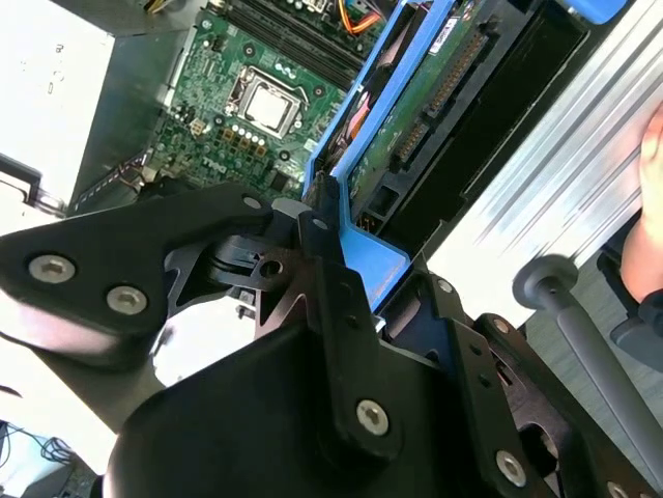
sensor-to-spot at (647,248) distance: 531 mm
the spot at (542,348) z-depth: 1736 mm
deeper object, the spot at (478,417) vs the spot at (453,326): the spot at (453,326)
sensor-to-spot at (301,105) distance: 407 mm
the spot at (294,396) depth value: 71 mm
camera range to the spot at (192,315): 558 mm
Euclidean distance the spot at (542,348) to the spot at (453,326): 1899 mm
